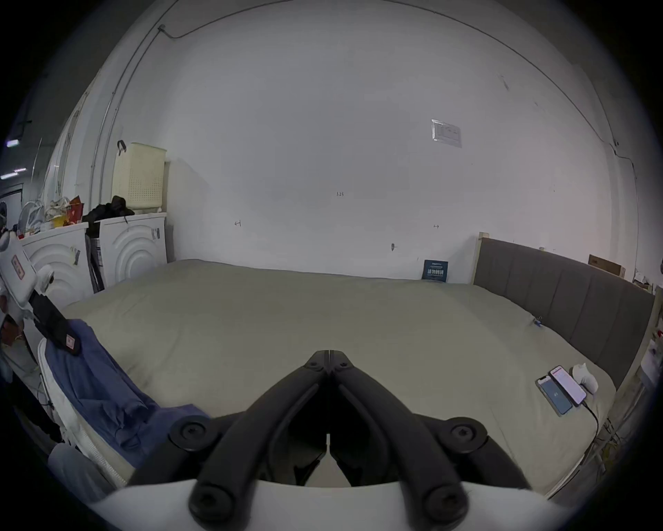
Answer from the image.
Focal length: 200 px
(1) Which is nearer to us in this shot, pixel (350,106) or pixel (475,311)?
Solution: pixel (475,311)
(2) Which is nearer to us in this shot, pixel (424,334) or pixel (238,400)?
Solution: pixel (238,400)
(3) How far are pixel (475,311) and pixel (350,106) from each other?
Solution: 1274mm
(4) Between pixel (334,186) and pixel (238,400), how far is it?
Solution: 1068mm
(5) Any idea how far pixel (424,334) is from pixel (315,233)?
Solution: 814mm
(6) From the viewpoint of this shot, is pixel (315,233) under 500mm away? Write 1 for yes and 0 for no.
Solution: 0
